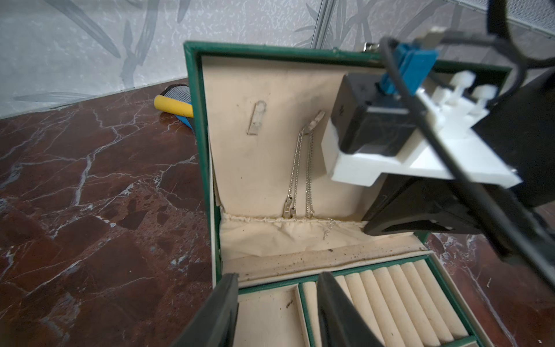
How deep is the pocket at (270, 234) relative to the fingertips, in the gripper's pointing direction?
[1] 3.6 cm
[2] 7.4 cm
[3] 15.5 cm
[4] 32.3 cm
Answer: 2
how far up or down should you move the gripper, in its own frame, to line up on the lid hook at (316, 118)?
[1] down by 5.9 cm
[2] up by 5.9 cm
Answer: 2
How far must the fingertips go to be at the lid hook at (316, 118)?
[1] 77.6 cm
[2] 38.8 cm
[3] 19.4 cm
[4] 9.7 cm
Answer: 4
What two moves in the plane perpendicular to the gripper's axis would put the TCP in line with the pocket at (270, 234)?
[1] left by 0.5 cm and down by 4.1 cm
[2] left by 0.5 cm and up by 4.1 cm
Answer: 1
